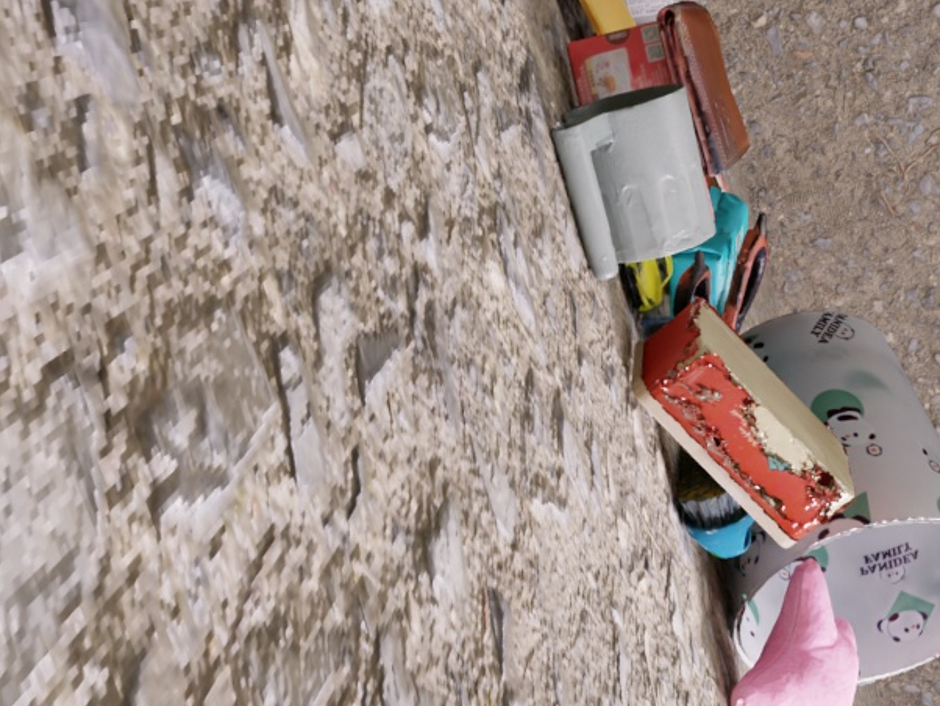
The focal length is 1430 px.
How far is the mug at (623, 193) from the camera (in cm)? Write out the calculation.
Opposite edges: (615, 94), (660, 257)
Physical size parallel to the image plane ≈ 11.1 cm
Size in the image = √((660 - 615)² + (257 - 94)²) = 169 px
Depth = focal length · physical size / size in the image = 1430 · 11.1 / 169 = 93.9 cm
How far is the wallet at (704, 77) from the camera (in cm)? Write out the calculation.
Opposite edges: (677, 3), (736, 163)
Physical size parallel to the image plane ≈ 12.2 cm
Size in the image = √((736 - 677)² + (163 - 3)²) = 171 px
Depth = focal length · physical size / size in the image = 1430 · 12.2 / 171 = 102.0 cm
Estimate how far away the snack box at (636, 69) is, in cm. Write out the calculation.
Opposite edges: (708, 11), (708, 187)
Physical size parallel to the image plane ≈ 12.8 cm
Size in the image = 187 - 11 = 176 px
Depth = focal length · physical size / size in the image = 1430 · 12.8 / 176 = 104.0 cm
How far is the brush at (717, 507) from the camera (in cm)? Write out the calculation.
Opposite edges: (676, 475), (749, 548)
Physical size parallel to the image plane ≈ 7.7 cm
Size in the image = √((749 - 676)² + (548 - 475)²) = 103 px
Depth = focal length · physical size / size in the image = 1430 · 7.7 / 103 = 106.9 cm
